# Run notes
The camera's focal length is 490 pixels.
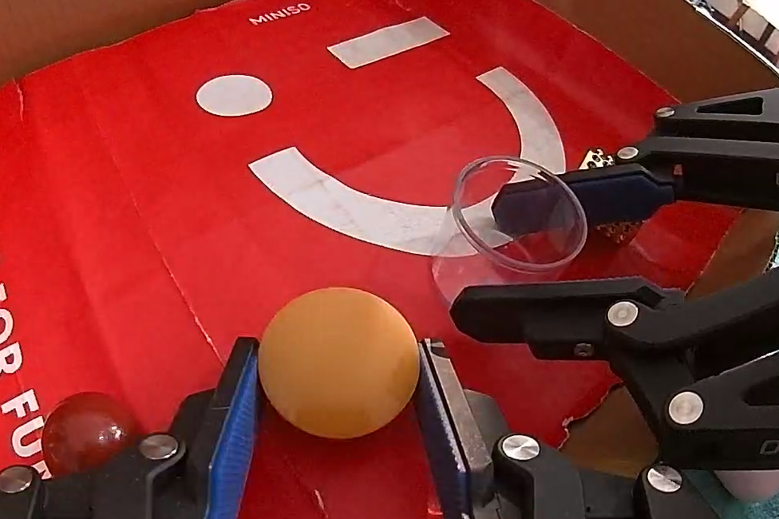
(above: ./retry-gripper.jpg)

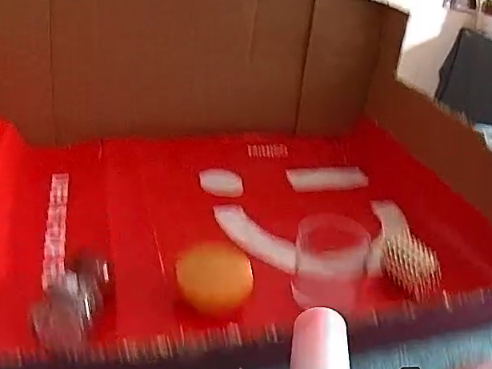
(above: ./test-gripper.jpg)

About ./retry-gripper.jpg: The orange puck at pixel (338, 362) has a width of 4 cm.
